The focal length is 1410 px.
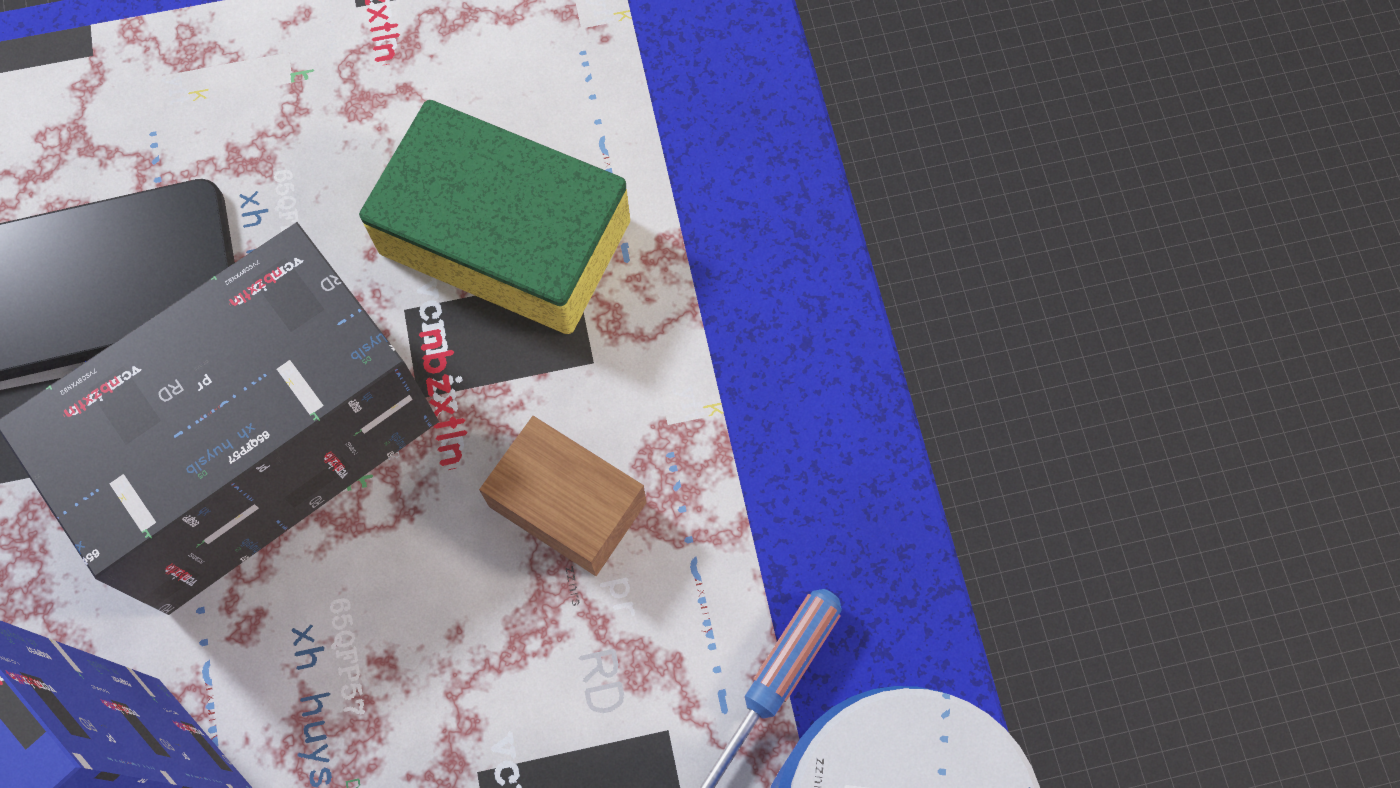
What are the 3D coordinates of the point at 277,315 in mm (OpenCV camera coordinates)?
(-155, -29, 518)

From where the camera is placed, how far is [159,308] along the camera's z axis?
0.587 metres

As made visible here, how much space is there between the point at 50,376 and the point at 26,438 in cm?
9.2

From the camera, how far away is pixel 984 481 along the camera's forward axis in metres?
1.483

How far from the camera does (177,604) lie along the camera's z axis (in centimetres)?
55.0

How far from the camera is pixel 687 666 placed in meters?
0.546

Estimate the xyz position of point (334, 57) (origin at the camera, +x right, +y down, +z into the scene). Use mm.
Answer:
(-165, -152, 636)

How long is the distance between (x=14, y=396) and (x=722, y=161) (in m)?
0.313

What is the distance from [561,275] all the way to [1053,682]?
39.58 inches

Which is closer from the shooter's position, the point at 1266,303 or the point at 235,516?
the point at 235,516

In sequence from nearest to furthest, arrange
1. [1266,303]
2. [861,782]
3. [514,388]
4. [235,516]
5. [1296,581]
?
[861,782] → [235,516] → [514,388] → [1296,581] → [1266,303]

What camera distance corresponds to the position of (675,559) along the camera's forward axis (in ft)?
1.837

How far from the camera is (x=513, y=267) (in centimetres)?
56.1

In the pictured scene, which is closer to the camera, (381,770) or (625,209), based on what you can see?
(381,770)

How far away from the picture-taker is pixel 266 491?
0.522 metres

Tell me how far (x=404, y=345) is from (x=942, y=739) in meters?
0.299

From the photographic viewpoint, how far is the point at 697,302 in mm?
596
